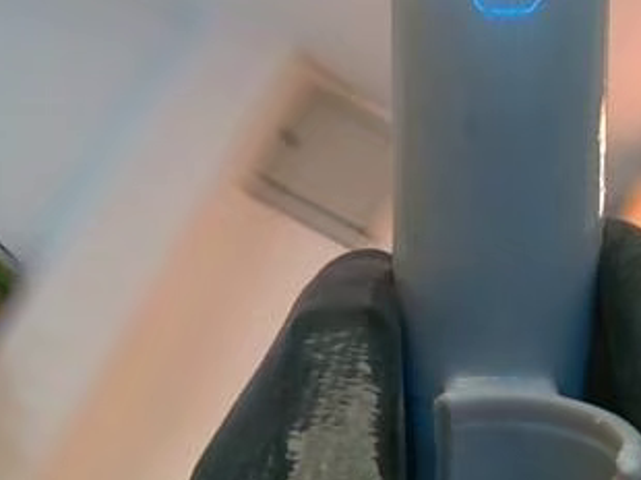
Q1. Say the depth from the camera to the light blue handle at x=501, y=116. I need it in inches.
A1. 3.1 in

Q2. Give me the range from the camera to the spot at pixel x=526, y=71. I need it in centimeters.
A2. 7.9 cm

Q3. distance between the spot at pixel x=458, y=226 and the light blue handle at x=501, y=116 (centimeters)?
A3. 1.1 cm

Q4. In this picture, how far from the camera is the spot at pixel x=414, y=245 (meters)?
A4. 0.082 m

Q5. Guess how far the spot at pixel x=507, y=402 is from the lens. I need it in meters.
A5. 0.073 m

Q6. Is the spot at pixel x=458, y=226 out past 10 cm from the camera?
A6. Nope

